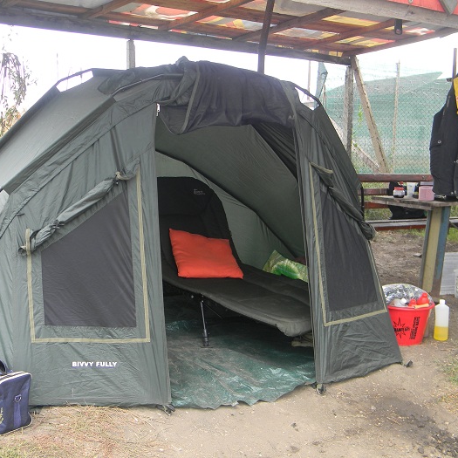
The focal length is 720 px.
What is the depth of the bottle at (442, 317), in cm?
488.8
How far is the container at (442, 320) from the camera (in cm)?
488.8
